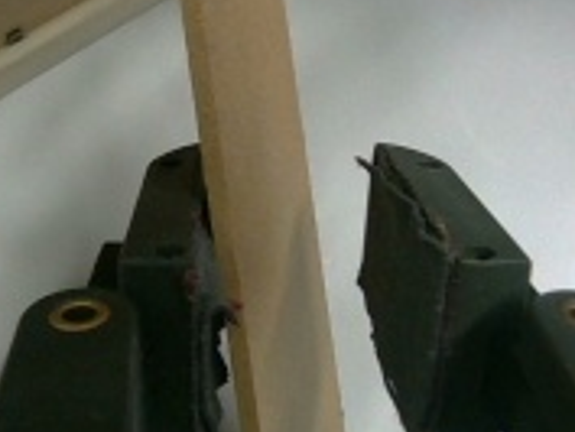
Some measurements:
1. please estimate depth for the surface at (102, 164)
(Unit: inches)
approximately 7.5 in
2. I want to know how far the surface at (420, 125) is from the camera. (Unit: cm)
approximately 20.4 cm
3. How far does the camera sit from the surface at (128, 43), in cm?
approximately 21.0 cm
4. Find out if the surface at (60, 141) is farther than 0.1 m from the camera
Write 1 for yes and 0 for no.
1
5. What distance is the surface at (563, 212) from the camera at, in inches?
approximately 7.7 in
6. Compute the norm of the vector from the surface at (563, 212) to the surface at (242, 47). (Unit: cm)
approximately 13.5 cm
